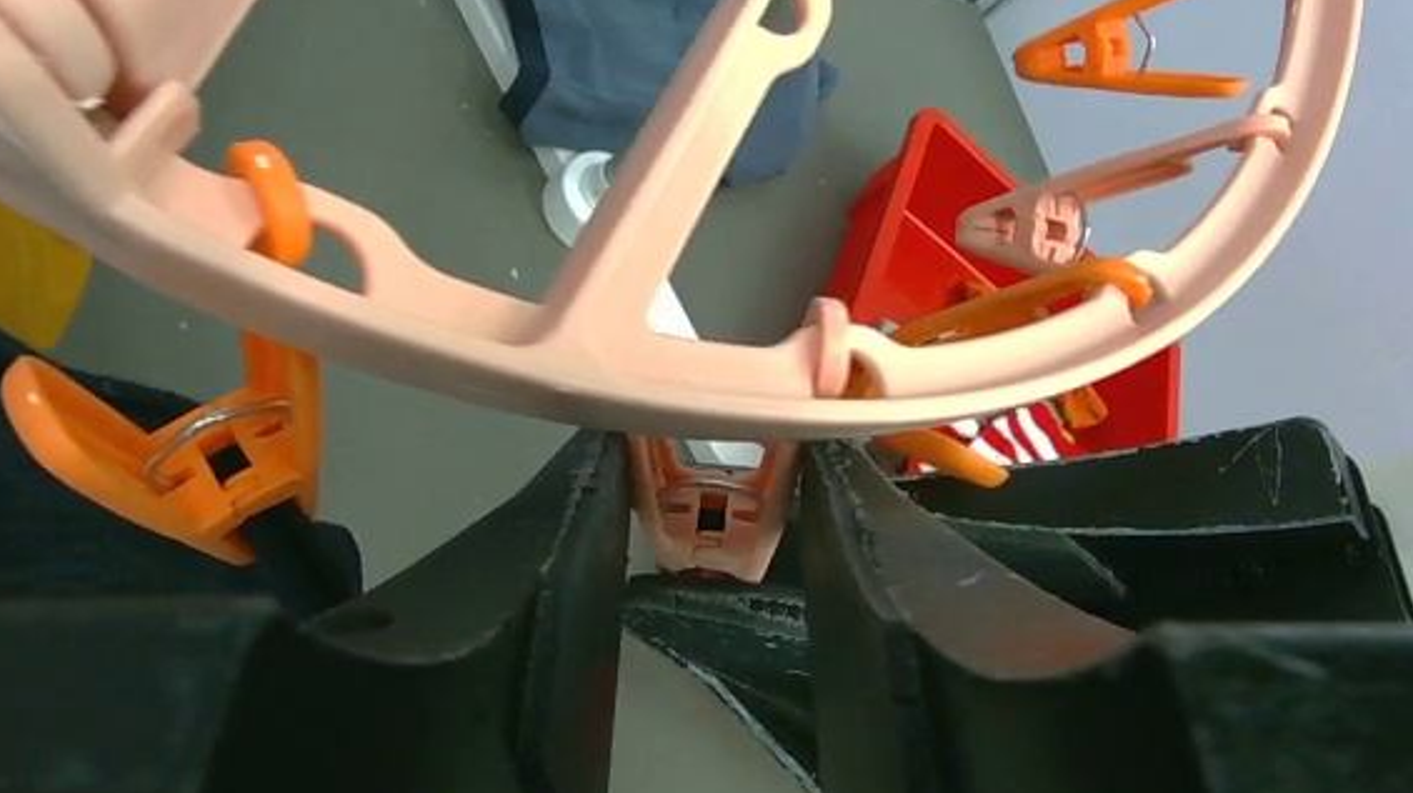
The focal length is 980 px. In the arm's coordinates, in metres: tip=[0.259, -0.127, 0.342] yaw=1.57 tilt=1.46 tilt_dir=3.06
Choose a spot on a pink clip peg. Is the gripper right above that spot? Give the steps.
Pink clip peg: pixel (714, 504)
Going straight down, the gripper lands at: (714, 434)
Error right in the image ≈ -0.003 m
Error up in the image ≈ -0.014 m
Image right, in the arm's axes = (cos(yaw), sin(yaw)) = (cos(1.57), sin(1.57)) = (0.001, 1.000)
Image up, in the arm's axes = (-sin(yaw), cos(yaw)) = (-1.000, 0.001)
Move = error right · image right + error up · image up = -0.003 · (0.001, 1.000) + (-0.014) · (-1.000, 0.001) = (0.014, -0.003) m
Goal = tip + move = (0.259, -0.127) + (0.014, -0.003) = (0.273, -0.130) m
Distance to move = √(0.014² + (-0.003)²) = 0.014 m
Lined up (within 0.02 m)? 0.014 < 0.02, so yes
